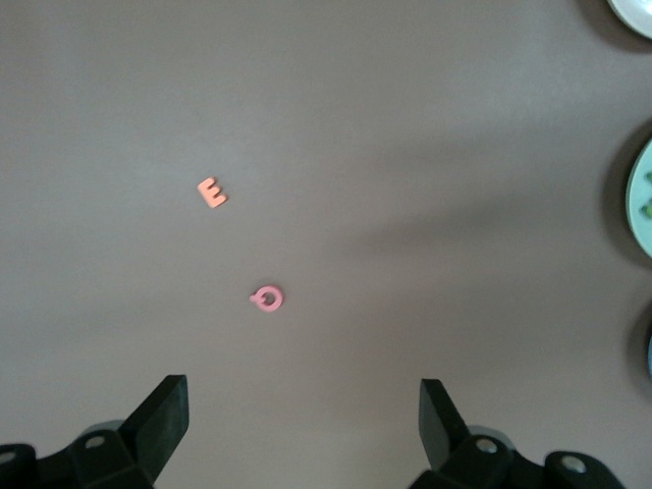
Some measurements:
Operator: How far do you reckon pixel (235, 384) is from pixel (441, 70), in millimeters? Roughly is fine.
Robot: 459
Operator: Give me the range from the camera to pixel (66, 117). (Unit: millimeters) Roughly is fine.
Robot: 444
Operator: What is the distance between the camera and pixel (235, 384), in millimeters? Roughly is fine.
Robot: 521
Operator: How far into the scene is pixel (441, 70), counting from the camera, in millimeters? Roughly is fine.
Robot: 434
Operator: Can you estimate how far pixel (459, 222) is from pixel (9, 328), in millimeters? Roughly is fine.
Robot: 583
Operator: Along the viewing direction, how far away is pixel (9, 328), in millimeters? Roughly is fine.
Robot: 502
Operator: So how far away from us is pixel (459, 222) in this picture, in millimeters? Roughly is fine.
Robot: 473
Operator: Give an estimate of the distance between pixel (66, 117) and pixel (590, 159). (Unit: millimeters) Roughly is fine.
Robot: 604
